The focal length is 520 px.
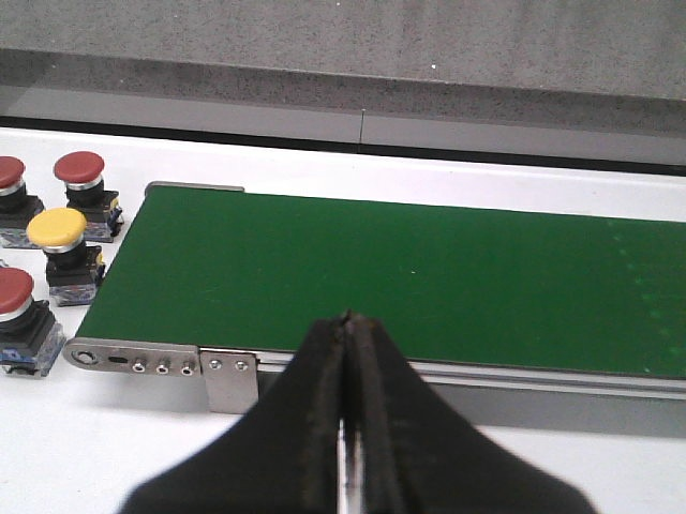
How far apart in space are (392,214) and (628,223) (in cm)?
18.9

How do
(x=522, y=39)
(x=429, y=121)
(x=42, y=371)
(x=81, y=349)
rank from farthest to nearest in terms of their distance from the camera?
(x=522, y=39), (x=429, y=121), (x=42, y=371), (x=81, y=349)

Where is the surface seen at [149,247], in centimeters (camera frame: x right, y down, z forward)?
(-13.8, 1.0, 37.4)

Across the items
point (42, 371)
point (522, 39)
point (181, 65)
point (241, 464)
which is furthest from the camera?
point (522, 39)

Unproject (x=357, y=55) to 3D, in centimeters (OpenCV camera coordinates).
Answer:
(1.4, -18.9, 56.0)

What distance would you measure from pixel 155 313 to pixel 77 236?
9.6 cm

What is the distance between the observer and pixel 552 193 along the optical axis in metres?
0.559

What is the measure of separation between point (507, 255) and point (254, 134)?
1.071ft

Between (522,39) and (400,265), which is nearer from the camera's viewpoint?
(400,265)

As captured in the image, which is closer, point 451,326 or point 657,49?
point 451,326

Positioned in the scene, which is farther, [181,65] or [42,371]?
[181,65]

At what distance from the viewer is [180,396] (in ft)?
1.199

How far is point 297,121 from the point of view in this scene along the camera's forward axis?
57.6 centimetres

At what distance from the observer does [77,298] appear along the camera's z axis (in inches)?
16.20

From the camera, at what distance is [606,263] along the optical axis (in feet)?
1.268

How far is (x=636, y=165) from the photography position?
59.6 cm

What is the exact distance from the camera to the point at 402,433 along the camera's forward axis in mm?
72

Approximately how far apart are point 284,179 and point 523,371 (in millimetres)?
322

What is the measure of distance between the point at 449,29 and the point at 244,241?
1.312ft

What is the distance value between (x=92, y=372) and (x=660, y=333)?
0.385m

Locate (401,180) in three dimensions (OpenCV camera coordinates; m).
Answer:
(0.062, -0.057, 0.563)

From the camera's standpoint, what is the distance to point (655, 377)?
12.54 inches

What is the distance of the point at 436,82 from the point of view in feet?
1.731
